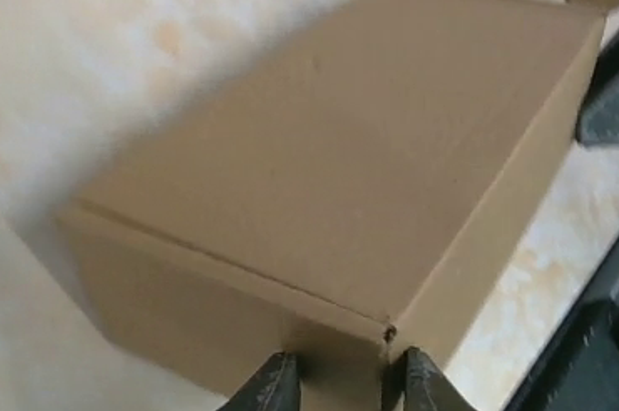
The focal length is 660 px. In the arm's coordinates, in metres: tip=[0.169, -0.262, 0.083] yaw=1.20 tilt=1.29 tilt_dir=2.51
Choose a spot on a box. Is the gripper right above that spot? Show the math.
Box: at (330, 213)
Spot straight below the gripper: (349, 369)
Gap right in the image ≈ -0.003 m
Gap up in the image ≈ 0.040 m
Image right, in the arm's axes = (cos(yaw), sin(yaw)) = (cos(1.20), sin(1.20)) = (0.362, 0.932)
Image up, in the arm's axes = (-sin(yaw), cos(yaw)) = (-0.932, 0.362)
Move = gap right * image right + gap up * image up = -0.003 * (0.362, 0.932) + 0.040 * (-0.932, 0.362) = (-0.038, 0.012) m
Goal = tip + move = (0.169, -0.262) + (-0.038, 0.012) = (0.131, -0.250) m
Distance to move = sqrt((-0.038)^2 + 0.012^2) = 0.040 m
Lined up (within 0.02 m)? 0.040 >= 0.02, so no
